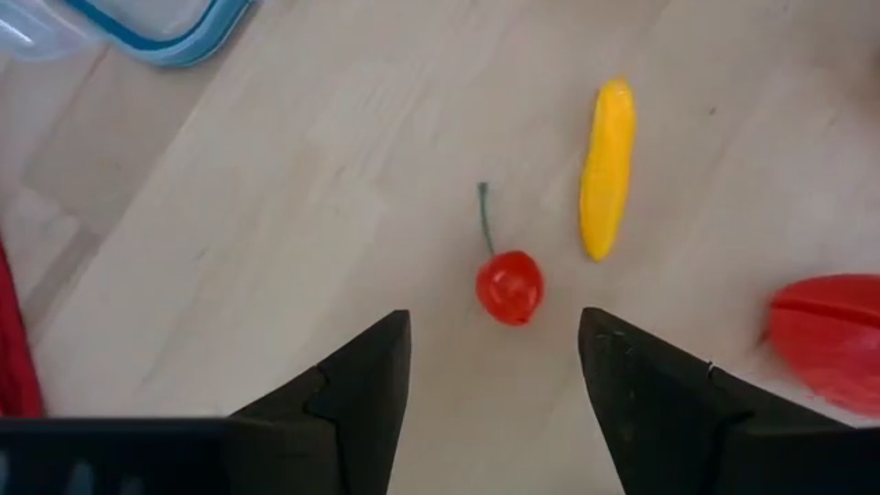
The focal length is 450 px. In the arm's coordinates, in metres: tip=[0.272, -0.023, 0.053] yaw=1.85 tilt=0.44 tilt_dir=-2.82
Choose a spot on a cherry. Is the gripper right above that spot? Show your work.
Cherry: pixel (509, 286)
Going straight down, the gripper lands at: (475, 317)
Error right in the image ≈ 0.010 m
Error up in the image ≈ 0.011 m
Image right, in the arm's axes = (cos(yaw), sin(yaw)) = (cos(1.85), sin(1.85)) = (-0.276, 0.961)
Image up, in the arm's axes = (-sin(yaw), cos(yaw)) = (-0.961, -0.276)
Move = error right × image right + error up × image up = 0.010 × (-0.276, 0.961) + 0.011 × (-0.961, -0.276) = (-0.013, 0.007) m
Target = tip + move = (0.272, -0.023) + (-0.013, 0.007) = (0.259, -0.016) m
Distance to move = √((-0.013)² + 0.007²) = 0.015 m
Lined up (within 0.02 m)? 0.015 < 0.02, so yes
